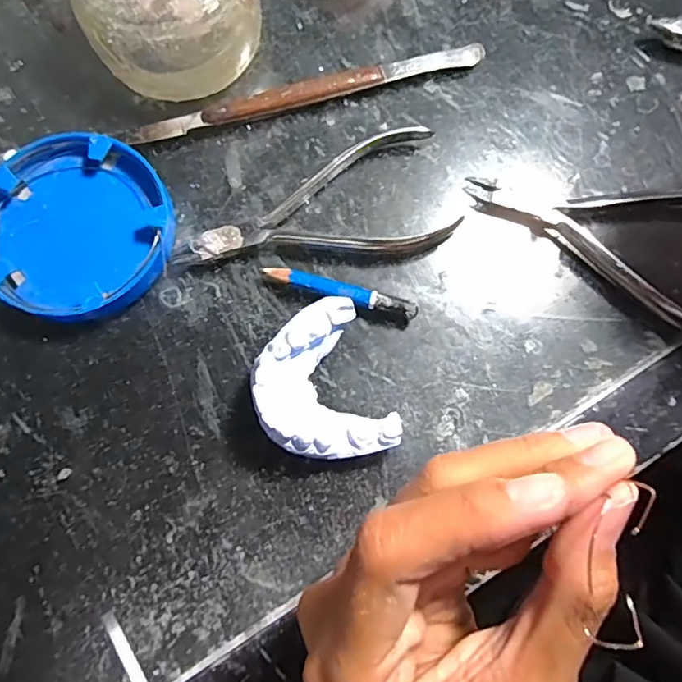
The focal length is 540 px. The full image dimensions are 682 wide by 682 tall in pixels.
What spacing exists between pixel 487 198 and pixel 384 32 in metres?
0.099

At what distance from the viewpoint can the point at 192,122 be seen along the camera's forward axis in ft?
0.764

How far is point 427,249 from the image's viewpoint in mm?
233

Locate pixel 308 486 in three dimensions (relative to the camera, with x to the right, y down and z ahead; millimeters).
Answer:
(-13, 56, 220)

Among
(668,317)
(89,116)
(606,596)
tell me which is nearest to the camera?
(606,596)

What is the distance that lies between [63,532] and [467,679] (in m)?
0.159

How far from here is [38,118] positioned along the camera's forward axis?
24.1 centimetres

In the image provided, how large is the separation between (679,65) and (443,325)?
16.9cm

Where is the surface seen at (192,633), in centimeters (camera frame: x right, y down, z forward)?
(-5.5, 10.8, 21.3)

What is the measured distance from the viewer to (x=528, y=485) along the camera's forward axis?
115mm

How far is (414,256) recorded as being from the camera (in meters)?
0.232

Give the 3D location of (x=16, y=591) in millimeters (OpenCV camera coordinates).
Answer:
(-123, 94, 215)

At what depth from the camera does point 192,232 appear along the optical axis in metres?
0.231

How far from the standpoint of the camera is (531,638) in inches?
5.50

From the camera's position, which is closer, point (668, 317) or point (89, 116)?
point (668, 317)

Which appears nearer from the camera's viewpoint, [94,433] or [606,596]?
[606,596]

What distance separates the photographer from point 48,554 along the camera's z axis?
21.7 cm

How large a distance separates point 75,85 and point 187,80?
0.059 meters

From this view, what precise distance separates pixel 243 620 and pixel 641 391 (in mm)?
182

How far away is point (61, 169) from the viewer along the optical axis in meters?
0.234

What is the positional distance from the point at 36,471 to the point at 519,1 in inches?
11.91

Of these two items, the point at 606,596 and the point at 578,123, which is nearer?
the point at 606,596

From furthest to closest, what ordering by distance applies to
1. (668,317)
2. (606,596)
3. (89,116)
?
(89,116)
(668,317)
(606,596)
